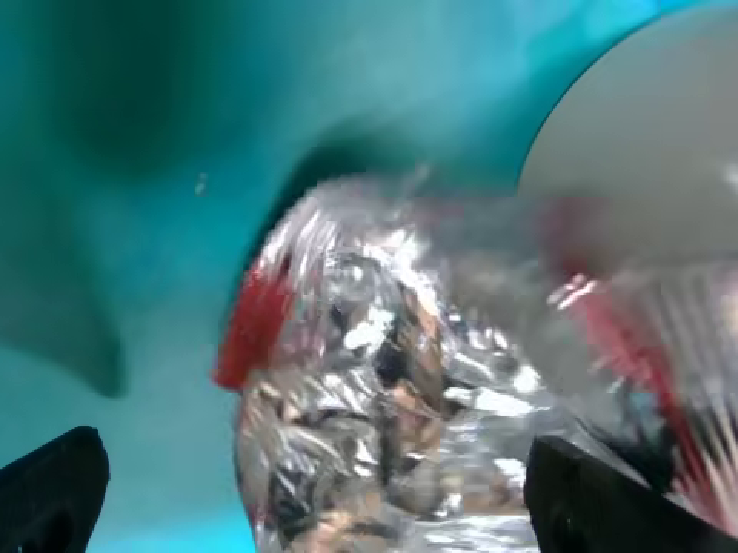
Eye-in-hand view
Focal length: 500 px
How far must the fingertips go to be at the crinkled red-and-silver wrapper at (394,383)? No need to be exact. The crinkled red-and-silver wrapper at (394,383) is 2 centimetres away.
